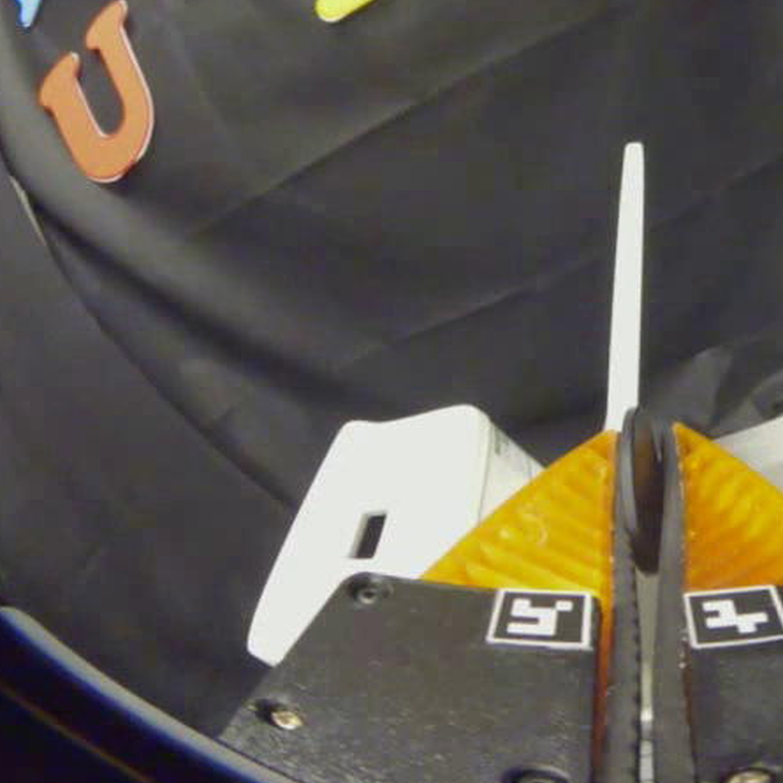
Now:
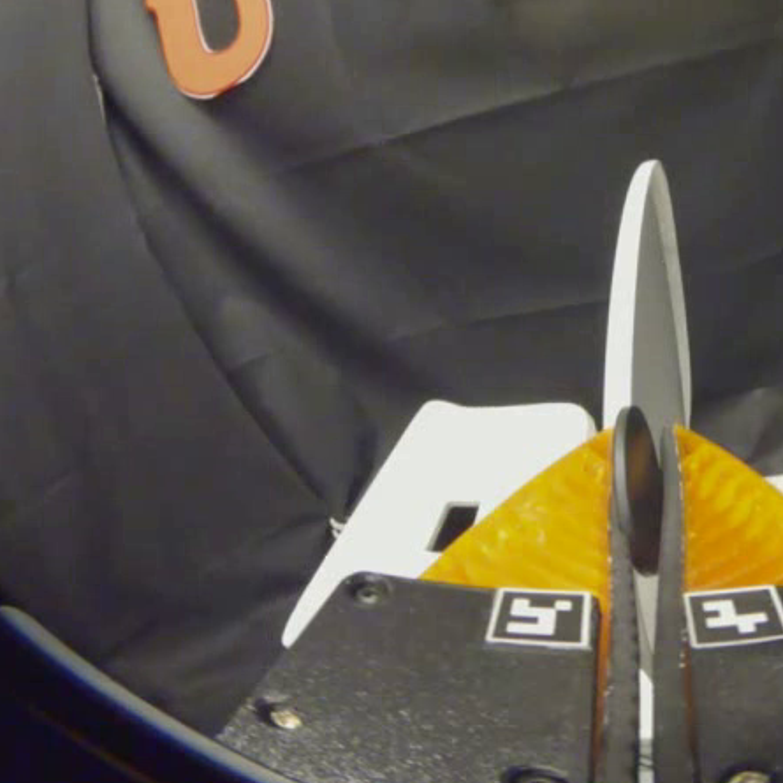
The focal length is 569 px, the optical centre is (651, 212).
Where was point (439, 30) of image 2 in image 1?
[294, 71]
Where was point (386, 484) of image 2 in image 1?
[316, 500]
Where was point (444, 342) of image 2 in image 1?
[384, 362]
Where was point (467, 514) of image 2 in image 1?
[379, 520]
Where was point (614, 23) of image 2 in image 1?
[453, 28]
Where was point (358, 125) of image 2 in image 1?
[248, 175]
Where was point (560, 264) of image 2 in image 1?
[468, 268]
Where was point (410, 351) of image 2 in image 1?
[358, 377]
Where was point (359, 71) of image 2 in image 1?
[236, 123]
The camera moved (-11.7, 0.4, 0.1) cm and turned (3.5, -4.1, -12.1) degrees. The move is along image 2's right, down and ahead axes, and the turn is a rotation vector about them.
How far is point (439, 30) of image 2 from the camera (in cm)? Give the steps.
In image 1: (294, 71)
Lens distortion: too large to triangulate
Depth by eye ≈ 77.9 cm
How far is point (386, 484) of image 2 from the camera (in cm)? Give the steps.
In image 1: (316, 500)
Lens distortion: too large to triangulate
Depth by eye ≈ 39.8 cm
